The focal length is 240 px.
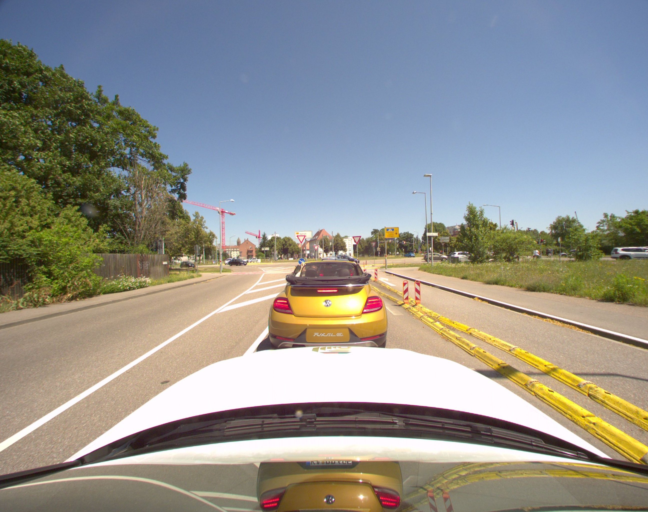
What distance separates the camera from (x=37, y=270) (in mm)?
9334

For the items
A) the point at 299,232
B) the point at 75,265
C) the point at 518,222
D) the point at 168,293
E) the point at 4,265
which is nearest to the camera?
the point at 4,265

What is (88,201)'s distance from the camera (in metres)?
15.1

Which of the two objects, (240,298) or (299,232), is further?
(299,232)

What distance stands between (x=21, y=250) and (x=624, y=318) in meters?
17.7

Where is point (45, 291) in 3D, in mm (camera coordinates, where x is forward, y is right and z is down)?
(8595, -10043, 1291)

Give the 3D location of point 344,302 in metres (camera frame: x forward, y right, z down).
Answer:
(3.39, 0.22, 0.66)

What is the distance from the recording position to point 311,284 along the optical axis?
3664 millimetres

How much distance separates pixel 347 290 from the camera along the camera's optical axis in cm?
357

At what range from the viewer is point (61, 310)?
7998 millimetres

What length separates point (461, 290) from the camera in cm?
946

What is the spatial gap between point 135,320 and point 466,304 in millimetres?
9337

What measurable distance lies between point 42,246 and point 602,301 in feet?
67.7

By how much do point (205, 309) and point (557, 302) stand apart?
10.2 metres

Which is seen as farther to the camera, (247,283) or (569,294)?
(247,283)

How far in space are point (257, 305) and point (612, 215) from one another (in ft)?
227

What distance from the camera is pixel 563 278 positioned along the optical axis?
340 inches

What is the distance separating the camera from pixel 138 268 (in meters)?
15.3

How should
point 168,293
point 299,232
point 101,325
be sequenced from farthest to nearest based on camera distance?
point 299,232 > point 168,293 > point 101,325

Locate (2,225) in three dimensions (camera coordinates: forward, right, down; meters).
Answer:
(10.66, -14.35, -1.25)

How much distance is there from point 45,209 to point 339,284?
1461 centimetres

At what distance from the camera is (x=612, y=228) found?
47.3 meters

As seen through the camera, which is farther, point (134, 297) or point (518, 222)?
point (518, 222)
